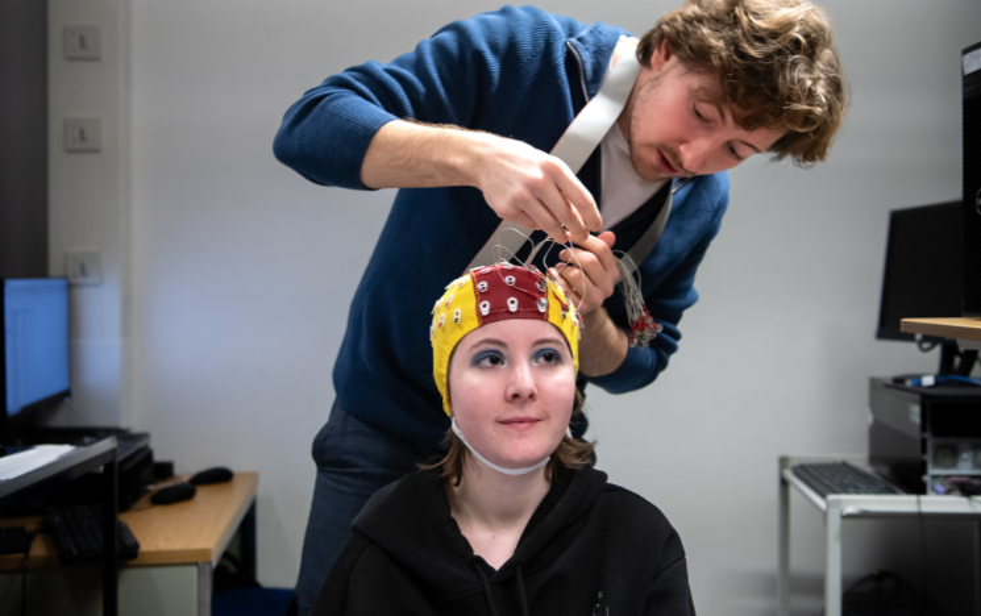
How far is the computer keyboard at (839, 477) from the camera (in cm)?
206.4
